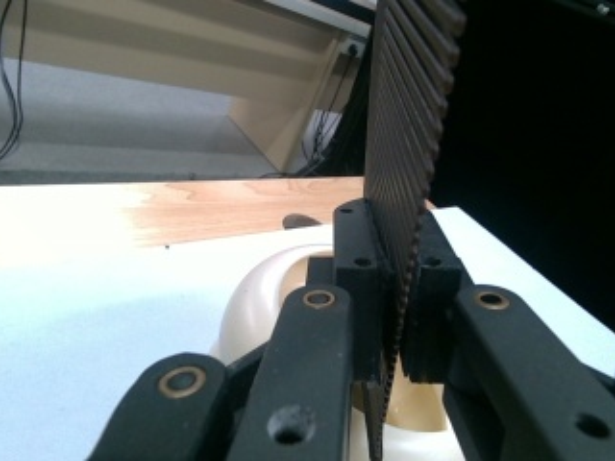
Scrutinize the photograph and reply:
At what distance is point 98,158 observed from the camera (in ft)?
5.046

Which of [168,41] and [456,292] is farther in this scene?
[168,41]

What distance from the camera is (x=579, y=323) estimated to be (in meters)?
0.412

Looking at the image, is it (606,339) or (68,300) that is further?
(606,339)

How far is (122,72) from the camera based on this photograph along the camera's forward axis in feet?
4.437

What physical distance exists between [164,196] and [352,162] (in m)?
1.156

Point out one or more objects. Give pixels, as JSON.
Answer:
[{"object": "black comb", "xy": [404, 123]}]

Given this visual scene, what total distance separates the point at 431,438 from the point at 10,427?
0.539ft

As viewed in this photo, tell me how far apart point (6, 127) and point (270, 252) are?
148.8 centimetres

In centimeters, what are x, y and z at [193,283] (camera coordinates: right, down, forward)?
(-7.2, 3.4, 27.1)

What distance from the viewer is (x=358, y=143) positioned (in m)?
1.432

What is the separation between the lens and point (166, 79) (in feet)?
4.745

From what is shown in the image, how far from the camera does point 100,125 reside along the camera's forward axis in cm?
172.1

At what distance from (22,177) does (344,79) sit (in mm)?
1226

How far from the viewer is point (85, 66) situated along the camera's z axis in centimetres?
128.7

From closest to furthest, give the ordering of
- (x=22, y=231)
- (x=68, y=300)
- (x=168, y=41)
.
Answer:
(x=68, y=300), (x=22, y=231), (x=168, y=41)

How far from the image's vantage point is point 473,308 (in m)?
0.072

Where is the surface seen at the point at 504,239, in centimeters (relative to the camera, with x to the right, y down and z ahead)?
(56.8, 2.5, 116.1)
